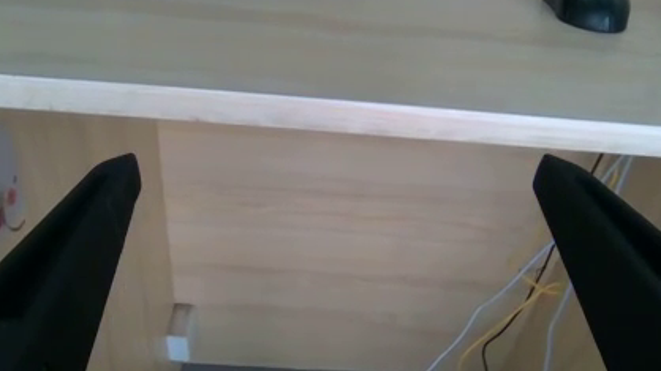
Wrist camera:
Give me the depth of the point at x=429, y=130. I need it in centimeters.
25.2 centimeters
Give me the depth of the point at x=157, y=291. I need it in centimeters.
84.3 centimeters
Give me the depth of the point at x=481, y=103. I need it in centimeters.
25.8 centimeters
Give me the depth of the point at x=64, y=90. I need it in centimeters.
23.4 centimeters
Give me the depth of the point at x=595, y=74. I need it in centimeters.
31.1 centimeters
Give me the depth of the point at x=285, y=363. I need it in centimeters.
113.7 centimeters
